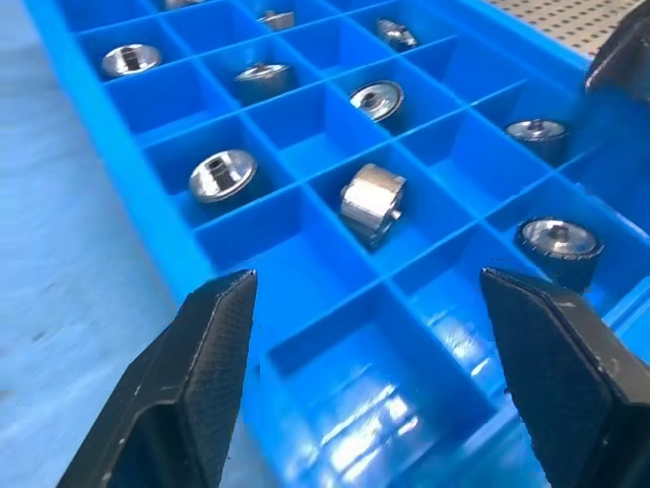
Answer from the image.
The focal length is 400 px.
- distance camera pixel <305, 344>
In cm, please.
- 14.8 centimeters
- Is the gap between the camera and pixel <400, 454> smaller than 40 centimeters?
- yes
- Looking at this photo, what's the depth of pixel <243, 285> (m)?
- 0.093 meters
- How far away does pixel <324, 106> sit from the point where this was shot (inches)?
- 9.0 inches
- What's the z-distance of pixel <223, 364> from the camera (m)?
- 0.076 meters
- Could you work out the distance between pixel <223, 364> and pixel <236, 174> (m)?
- 0.127 meters
